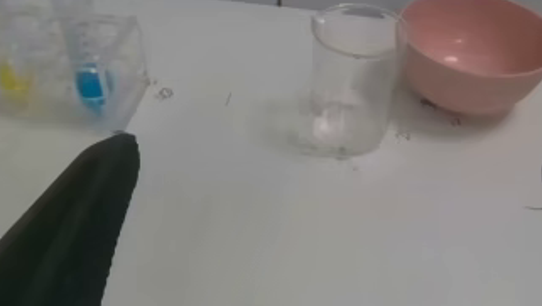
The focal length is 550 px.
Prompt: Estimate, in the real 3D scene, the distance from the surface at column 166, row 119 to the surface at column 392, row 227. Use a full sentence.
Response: Measured point to point, the surface at column 166, row 119 and the surface at column 392, row 227 are 231 millimetres apart.

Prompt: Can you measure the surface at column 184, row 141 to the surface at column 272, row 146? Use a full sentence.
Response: A string stretched from the surface at column 184, row 141 to the surface at column 272, row 146 would measure 79 millimetres.

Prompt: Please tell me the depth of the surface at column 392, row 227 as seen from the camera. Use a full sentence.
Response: The camera is separated from the surface at column 392, row 227 by 426 millimetres.

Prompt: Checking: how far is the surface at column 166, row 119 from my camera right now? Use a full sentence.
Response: The surface at column 166, row 119 sits 516 millimetres from the camera.

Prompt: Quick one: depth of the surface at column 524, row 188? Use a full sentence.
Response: The distance between the lens and the surface at column 524, row 188 is 458 millimetres.

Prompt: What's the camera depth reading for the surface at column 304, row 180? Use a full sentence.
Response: The camera sees the surface at column 304, row 180 at a depth of 462 millimetres.

